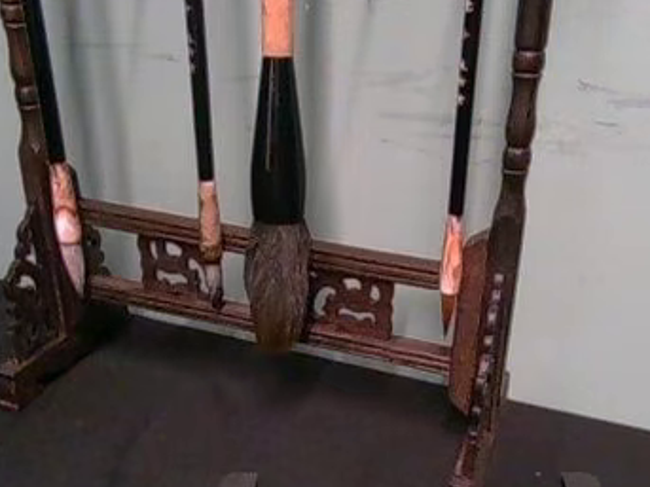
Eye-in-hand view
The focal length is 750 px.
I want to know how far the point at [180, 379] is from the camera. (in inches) 17.4 inches.
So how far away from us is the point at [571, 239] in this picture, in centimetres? 36.5 centimetres.
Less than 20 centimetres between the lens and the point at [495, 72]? No.
